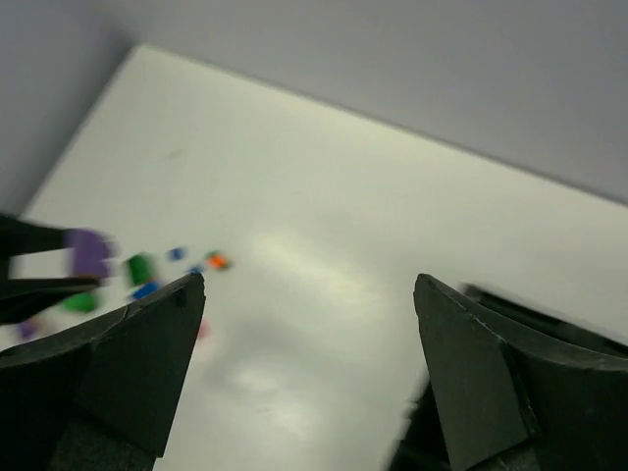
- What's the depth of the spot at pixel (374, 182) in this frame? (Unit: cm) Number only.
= 52.4
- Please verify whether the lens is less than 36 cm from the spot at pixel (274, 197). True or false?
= false
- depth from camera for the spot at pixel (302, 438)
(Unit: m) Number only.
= 0.456
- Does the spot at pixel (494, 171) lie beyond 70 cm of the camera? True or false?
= false
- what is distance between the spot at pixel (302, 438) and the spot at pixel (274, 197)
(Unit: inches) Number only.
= 12.4
